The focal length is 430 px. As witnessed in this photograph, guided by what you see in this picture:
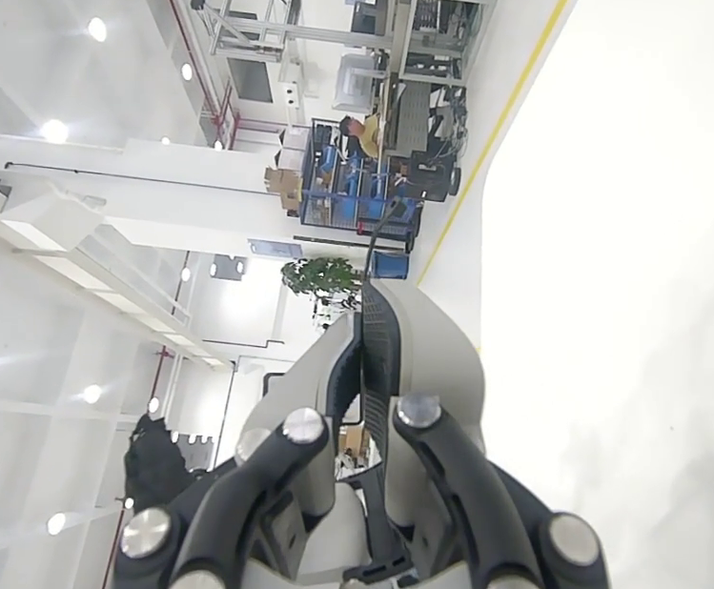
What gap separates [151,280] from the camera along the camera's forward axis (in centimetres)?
630.9

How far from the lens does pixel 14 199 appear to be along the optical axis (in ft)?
14.14

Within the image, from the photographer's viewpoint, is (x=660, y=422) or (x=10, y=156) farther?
(x=10, y=156)

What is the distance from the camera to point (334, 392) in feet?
0.32

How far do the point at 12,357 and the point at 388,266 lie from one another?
13.980 ft

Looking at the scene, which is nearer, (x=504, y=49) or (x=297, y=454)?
(x=297, y=454)

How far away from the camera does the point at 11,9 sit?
13.825 feet

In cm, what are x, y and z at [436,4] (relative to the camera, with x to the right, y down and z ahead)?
(65.5, -240.5, 360.6)

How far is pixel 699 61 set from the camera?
0.24 meters

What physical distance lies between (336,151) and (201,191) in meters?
1.70

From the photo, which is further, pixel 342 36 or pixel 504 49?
pixel 342 36

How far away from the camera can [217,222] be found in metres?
5.08

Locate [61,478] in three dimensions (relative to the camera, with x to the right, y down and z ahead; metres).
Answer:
(-3.447, 2.161, 4.890)

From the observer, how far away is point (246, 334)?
7.07 m

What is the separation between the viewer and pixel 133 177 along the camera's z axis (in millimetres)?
5097

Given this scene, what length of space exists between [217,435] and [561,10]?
675.5cm

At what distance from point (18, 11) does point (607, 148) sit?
5919 millimetres
